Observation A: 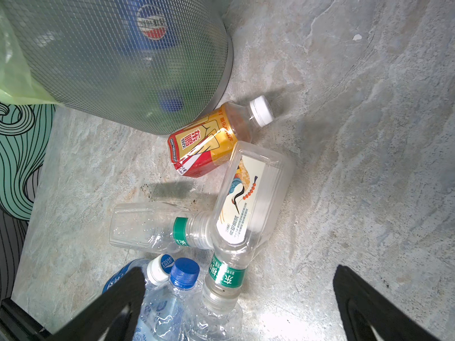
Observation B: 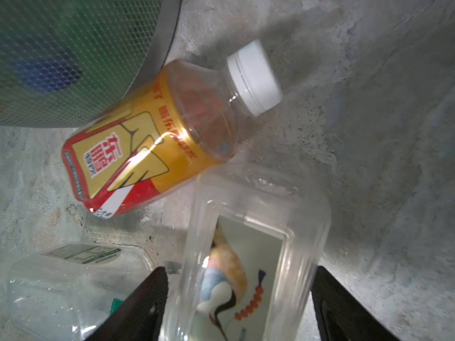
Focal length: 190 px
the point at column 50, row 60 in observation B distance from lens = 11 centimetres
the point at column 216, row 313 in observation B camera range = 8 centimetres
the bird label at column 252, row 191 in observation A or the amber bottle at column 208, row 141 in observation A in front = The bird label
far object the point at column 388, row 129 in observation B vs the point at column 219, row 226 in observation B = The point at column 388, row 129 in observation B
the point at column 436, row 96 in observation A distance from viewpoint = 16 centimetres
